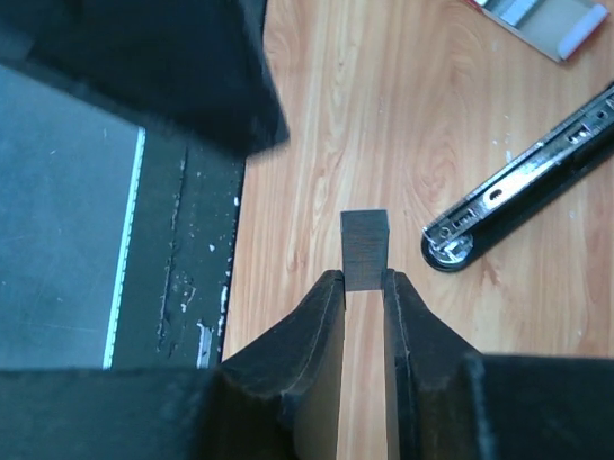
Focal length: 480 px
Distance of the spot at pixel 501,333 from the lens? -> 28.4 cm
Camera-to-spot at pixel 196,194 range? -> 43.0 cm
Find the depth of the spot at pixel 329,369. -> 9.8 cm
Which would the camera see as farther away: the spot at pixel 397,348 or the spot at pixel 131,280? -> the spot at pixel 131,280
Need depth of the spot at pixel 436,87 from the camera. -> 33.2 cm
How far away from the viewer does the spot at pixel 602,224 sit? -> 26.4 cm
